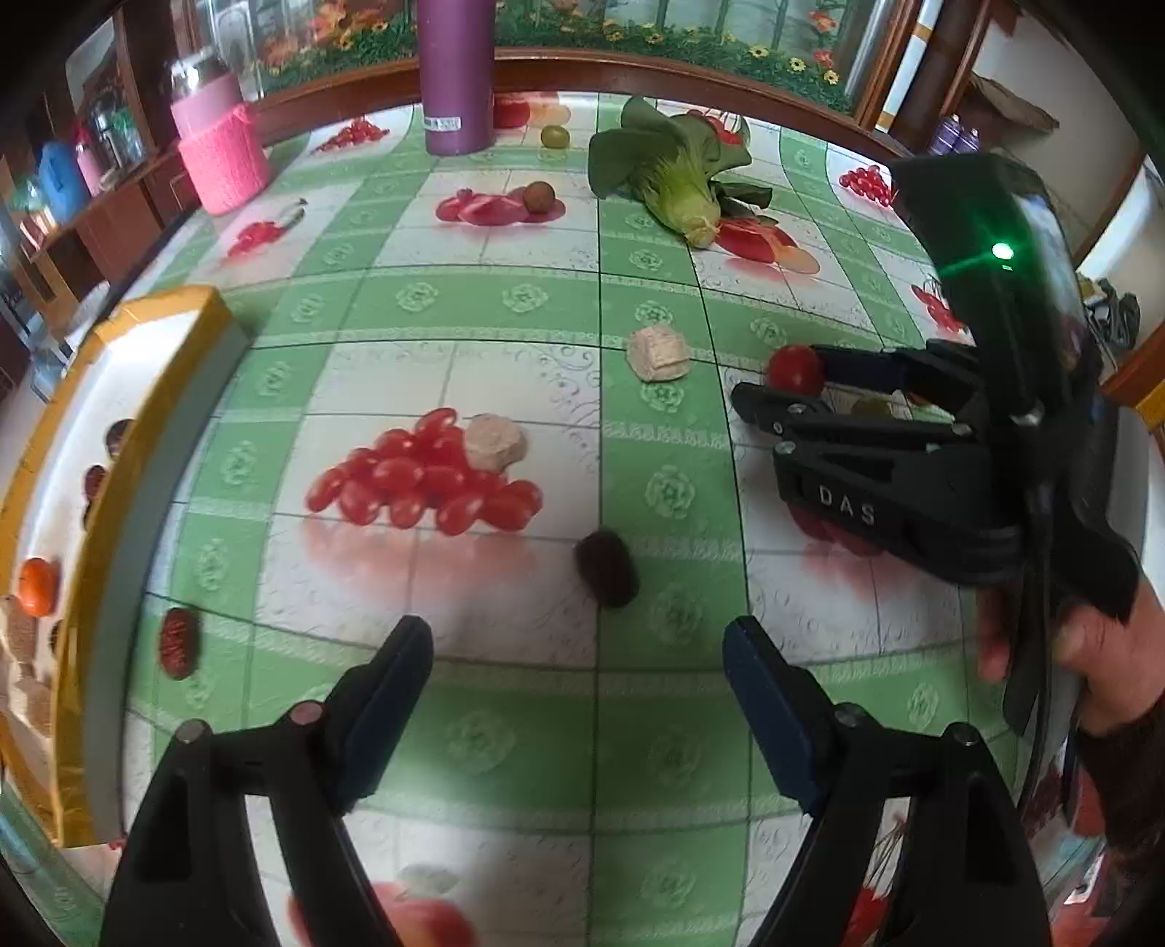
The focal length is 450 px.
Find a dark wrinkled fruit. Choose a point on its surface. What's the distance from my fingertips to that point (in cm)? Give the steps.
Where the fingertips would meet: at (575, 618), depth ≈ 13.1 cm
Dark wrinkled fruit: at (604, 564), depth ≈ 15.1 cm
Forward = object depth - fingertip depth = 15.1 - 13.1 = 2.0 cm
Right of the fingertips ≈ 1.0 cm
Down from the fingertips ≈ -1.4 cm
Total distance = √(forward² + right² + down²) = √(2.0² + 1.0² + (-1.4)²) = 2.6 cm
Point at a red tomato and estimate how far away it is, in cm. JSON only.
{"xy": [794, 366], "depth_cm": 18.0}
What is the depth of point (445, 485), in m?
0.167
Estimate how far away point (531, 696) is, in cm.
14.1
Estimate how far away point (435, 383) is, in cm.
18.6
